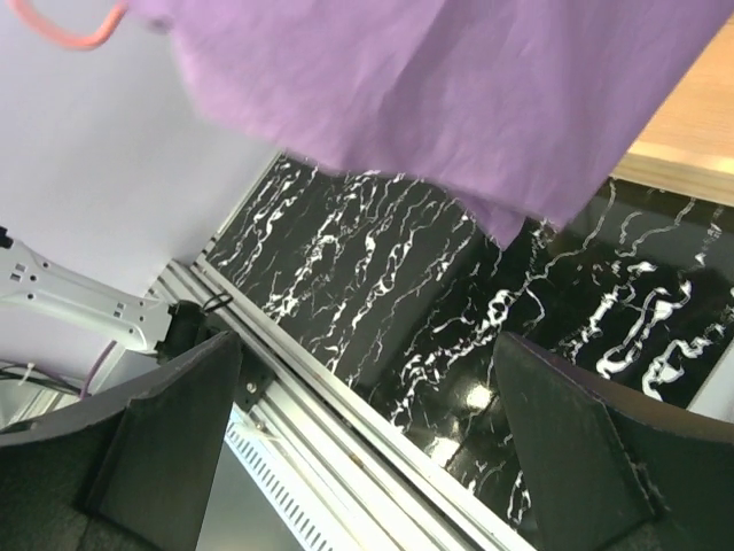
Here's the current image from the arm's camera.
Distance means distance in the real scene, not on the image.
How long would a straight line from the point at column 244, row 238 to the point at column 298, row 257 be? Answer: 149 mm
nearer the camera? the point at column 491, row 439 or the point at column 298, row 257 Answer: the point at column 491, row 439
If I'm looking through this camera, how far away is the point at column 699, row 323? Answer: 408 mm
